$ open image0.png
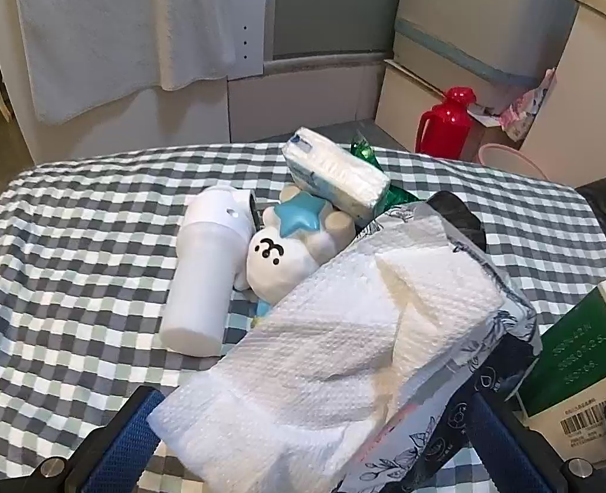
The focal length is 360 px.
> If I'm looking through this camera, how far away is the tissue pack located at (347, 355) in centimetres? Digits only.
9.1
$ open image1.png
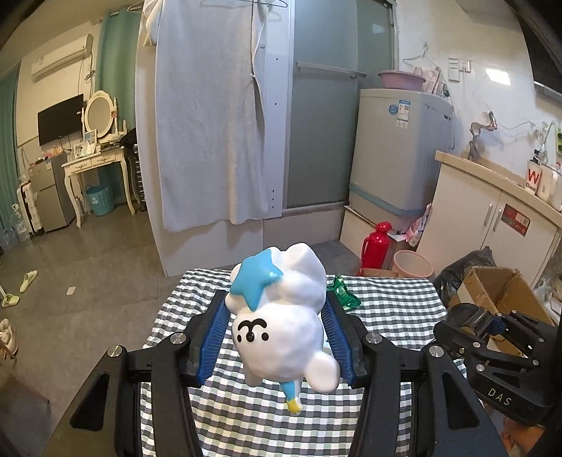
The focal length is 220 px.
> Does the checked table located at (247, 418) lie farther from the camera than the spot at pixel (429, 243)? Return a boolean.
false
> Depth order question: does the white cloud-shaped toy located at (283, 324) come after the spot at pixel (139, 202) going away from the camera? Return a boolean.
false
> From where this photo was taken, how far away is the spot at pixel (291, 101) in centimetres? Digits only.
105.2
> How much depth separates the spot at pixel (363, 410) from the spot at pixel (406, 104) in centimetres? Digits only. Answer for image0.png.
108.8
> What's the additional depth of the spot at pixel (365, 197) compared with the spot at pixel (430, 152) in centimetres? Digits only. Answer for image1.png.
35.0
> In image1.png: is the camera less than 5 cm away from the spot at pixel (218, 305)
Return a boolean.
false
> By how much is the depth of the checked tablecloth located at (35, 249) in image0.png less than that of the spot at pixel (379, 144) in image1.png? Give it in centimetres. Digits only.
87.1
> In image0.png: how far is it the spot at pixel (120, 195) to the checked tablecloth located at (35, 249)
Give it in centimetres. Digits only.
7.9
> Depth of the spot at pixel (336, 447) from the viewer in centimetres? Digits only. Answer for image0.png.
8.5
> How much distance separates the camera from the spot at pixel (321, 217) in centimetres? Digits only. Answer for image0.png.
18.6
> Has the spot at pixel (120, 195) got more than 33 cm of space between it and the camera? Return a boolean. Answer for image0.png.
false
